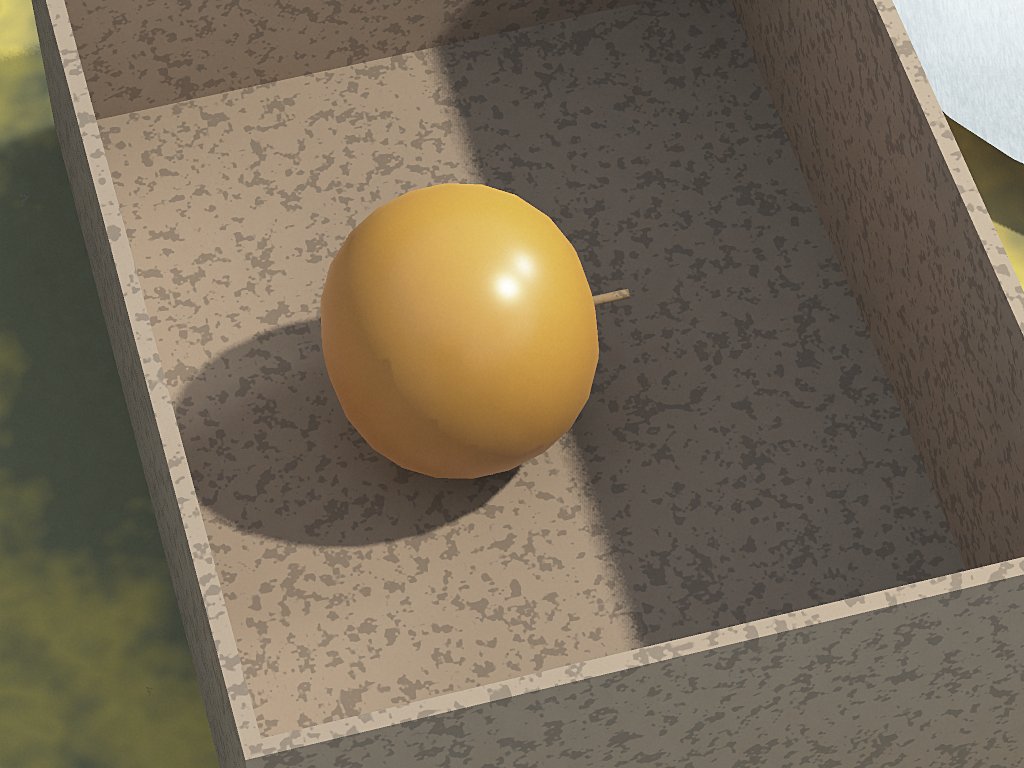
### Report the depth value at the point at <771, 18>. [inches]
Depth: 42 inches.

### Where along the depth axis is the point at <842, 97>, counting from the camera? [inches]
The point at <842, 97> sits about 40 inches away.

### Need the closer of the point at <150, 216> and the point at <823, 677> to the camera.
Pretty sure it's the point at <823, 677>.

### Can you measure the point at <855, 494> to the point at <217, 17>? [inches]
Looks like 9 inches.

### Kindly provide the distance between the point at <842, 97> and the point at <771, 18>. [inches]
3 inches or so.

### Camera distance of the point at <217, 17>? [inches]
Its depth is about 42 inches.

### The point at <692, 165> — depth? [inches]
42 inches or so.

